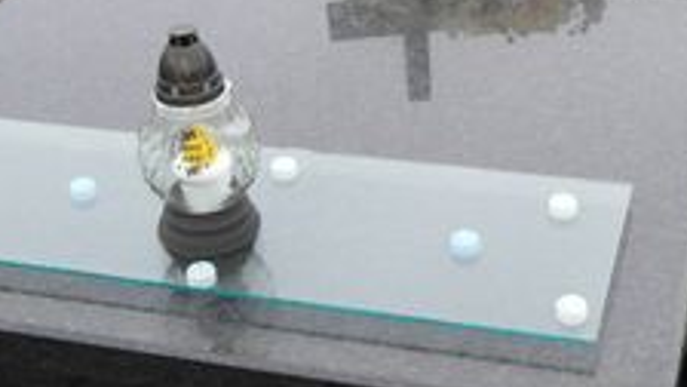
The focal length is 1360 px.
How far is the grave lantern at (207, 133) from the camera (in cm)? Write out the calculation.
Edge pixels: (191, 27), (195, 262)
Physical size ≈ 23.3 cm
Size in the image = √((195 − 191)² + (262 − 27)²) = 235 px
Depth = focal length × physical size / size in the image = 1360 × 23.3 / 235 = 134.8 cm
